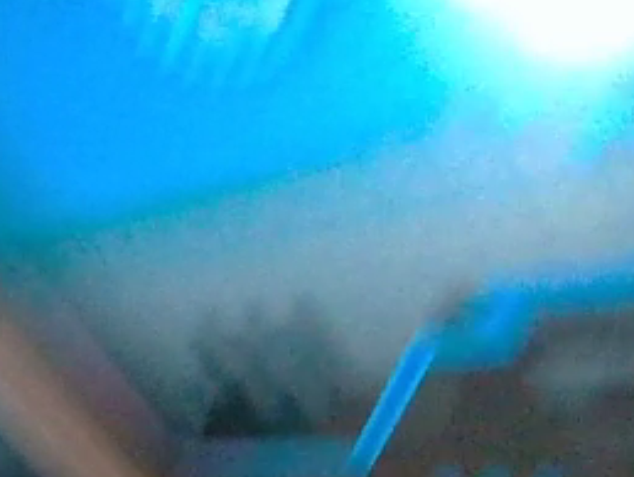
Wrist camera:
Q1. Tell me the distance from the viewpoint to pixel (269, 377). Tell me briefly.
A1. Maybe 688mm.

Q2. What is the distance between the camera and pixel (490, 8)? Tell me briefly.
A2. It's roughly 439mm from the lens.

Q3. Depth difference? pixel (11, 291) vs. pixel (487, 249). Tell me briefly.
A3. Something like 226mm.

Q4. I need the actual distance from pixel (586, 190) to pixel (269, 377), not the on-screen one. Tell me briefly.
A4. Around 288mm, point to point.

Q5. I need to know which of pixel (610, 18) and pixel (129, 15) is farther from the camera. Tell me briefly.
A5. It would be pixel (129, 15).

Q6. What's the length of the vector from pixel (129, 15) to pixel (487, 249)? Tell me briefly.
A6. approx 229mm

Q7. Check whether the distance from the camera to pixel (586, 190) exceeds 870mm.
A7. No

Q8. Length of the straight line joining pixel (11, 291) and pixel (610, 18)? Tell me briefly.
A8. Approximately 512mm.

